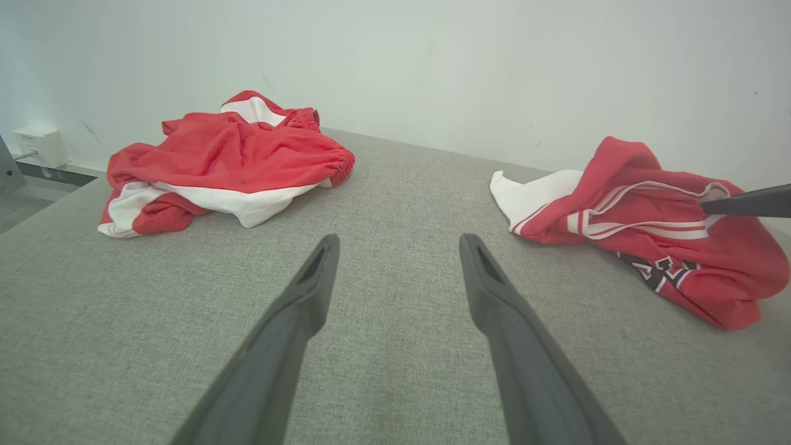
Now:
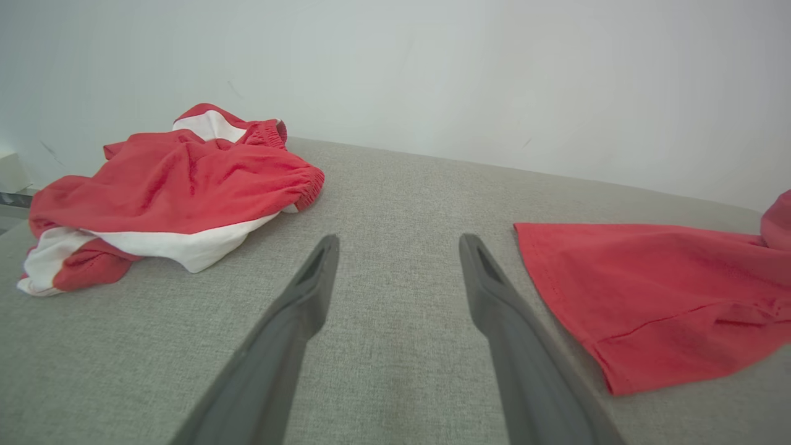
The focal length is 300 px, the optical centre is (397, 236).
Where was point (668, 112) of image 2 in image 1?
[675, 122]
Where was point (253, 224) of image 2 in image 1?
[299, 189]
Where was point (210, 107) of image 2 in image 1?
[254, 94]
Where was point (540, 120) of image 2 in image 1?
[551, 124]
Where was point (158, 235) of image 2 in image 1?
[223, 192]
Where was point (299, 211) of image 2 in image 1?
[333, 186]
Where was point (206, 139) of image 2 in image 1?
[250, 122]
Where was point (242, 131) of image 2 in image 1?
[281, 117]
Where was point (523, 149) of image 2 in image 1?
[534, 151]
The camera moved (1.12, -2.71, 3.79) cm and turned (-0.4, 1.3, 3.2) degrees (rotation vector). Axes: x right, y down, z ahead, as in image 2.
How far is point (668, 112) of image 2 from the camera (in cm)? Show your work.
Same point in image 1: (675, 122)
Lens distortion: too large to triangulate
Depth ≈ 55.5 cm
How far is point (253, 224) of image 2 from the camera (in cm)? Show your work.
Same point in image 1: (299, 189)
Lens distortion: small
Without the rotation = (299, 189) rotated by (0.4, -1.3, -3.2) degrees = (289, 192)
Parallax in x = 289 − 253 = 36 px
Pixels from centre = 289 − 397 = -108 px
Depth = (focal length × move right − pixels from centre × move ahead) ÷ parallax = (300 × 1.12 − (-108) × 3.79) ÷ 36 = (336 − (-409.32)) ÷ 36 = 745.32 ÷ 36 = 20.7 cm
